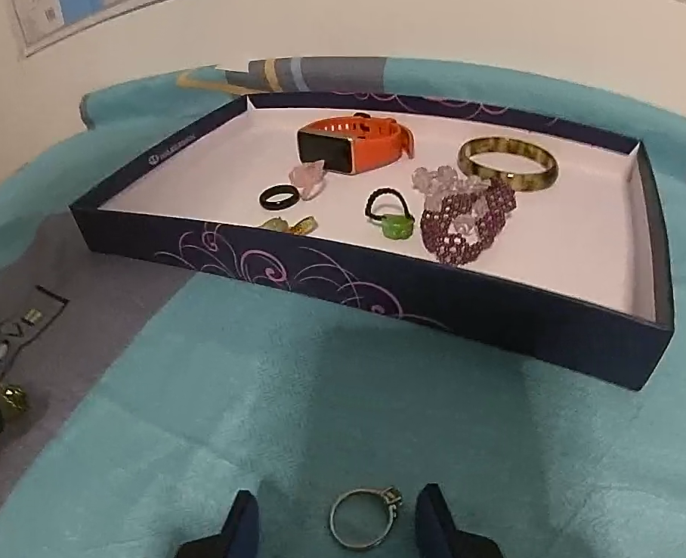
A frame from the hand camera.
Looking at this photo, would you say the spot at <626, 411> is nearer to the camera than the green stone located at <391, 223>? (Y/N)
Y

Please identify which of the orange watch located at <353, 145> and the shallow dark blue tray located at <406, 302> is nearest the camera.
shallow dark blue tray

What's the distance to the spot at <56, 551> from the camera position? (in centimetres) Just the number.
11.0

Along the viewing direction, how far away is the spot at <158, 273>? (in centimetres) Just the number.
22.4

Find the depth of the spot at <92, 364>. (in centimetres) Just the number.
17.7

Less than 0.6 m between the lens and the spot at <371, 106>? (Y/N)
Y

